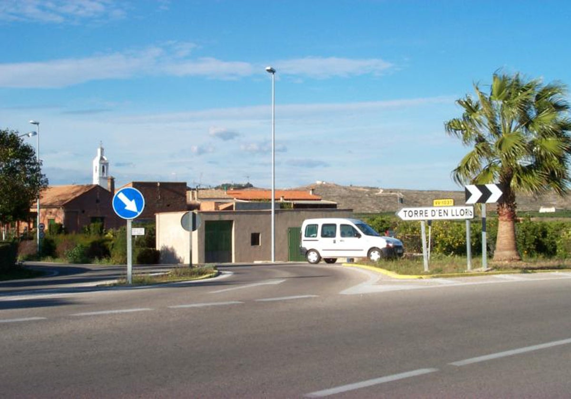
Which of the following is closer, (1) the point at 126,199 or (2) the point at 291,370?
(2) the point at 291,370

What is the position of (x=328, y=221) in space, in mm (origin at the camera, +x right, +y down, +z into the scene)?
(1808, 909, 29094)

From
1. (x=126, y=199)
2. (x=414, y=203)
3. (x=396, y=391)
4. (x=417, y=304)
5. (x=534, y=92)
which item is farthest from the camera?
(x=414, y=203)

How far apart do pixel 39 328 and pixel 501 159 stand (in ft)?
50.4

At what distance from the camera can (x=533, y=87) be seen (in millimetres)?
21312

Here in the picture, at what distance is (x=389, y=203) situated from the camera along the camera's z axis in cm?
6475

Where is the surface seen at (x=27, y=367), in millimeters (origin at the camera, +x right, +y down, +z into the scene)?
(-2795, 1822, 7504)

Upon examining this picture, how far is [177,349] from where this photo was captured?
334 inches

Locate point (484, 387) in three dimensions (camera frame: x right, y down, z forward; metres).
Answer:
(1.97, 1.86, 6.86)

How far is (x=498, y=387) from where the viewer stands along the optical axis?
6859mm

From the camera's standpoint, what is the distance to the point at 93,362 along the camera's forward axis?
307 inches

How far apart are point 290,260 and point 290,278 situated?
2448cm

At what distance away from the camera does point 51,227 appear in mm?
61281

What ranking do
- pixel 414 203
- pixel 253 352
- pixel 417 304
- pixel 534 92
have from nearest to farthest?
pixel 253 352 → pixel 417 304 → pixel 534 92 → pixel 414 203

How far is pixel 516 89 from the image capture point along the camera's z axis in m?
21.5

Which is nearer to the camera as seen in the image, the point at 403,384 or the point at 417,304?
the point at 403,384

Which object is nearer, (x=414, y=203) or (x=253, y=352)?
(x=253, y=352)

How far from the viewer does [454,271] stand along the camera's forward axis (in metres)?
18.9

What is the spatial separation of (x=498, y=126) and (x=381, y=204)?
43.1 meters

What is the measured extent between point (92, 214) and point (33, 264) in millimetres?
21308

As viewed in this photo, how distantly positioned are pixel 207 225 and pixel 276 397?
35676mm

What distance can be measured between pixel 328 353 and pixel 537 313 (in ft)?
16.4

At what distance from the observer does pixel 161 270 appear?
29.0m
